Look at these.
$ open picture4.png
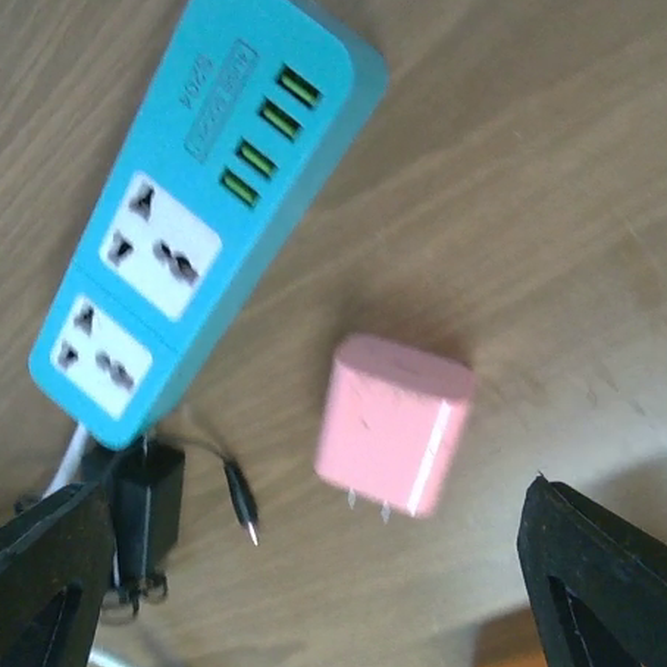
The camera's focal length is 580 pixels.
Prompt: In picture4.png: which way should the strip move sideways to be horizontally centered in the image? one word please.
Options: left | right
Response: right

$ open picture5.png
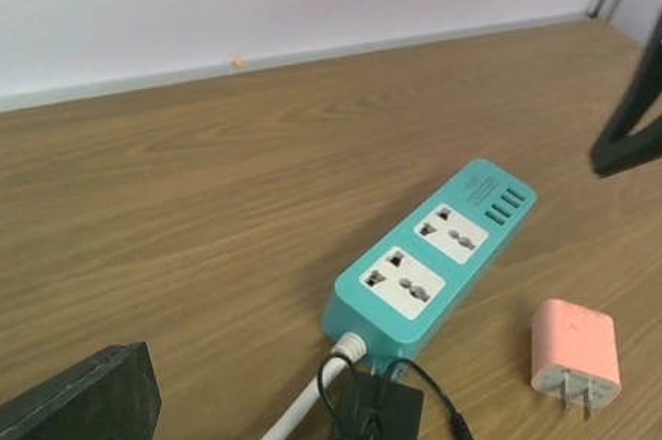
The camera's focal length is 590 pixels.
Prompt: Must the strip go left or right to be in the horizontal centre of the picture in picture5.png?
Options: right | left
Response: left

